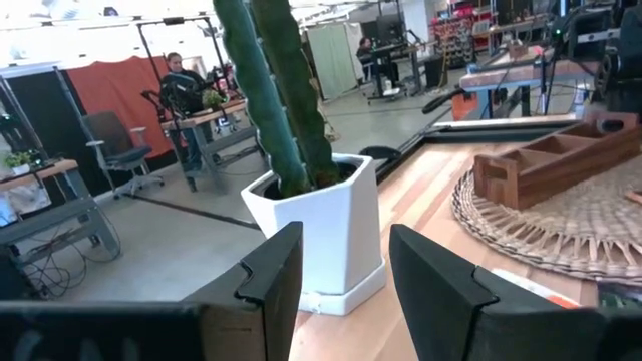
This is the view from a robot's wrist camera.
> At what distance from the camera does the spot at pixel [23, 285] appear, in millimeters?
2067
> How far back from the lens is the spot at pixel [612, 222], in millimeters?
364
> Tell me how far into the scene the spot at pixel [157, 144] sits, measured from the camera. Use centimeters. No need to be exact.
467
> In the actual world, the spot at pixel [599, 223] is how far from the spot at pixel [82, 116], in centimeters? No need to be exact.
514
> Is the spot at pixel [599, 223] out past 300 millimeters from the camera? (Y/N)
Y.
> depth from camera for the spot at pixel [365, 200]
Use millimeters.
335
